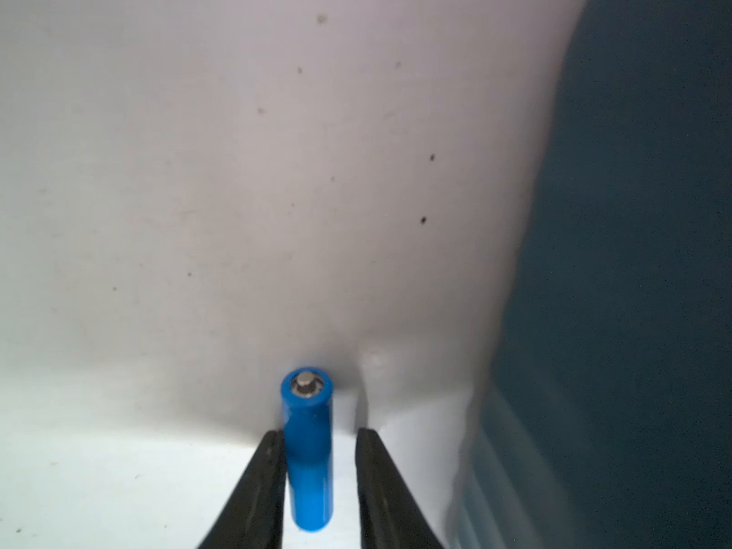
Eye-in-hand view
- hand lateral shift for the blue cylindrical battery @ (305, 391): 0.5 cm left.
- the blue cylindrical battery camera depth: 8.2 cm.
